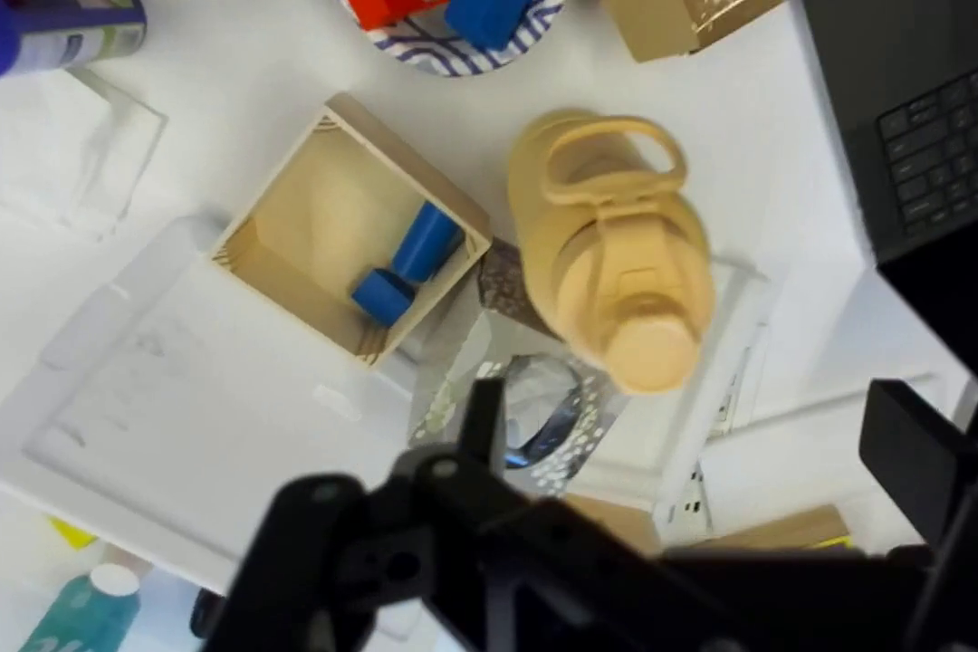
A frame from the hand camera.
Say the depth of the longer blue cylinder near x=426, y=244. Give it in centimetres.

47.6 centimetres

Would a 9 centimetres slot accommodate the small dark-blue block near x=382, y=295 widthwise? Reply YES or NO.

YES

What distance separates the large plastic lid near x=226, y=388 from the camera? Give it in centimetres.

53.8 centimetres

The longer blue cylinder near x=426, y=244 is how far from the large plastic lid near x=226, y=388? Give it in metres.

0.215 metres

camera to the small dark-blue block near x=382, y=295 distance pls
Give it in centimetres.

49.7 centimetres

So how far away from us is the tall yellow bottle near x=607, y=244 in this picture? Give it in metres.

0.285 metres

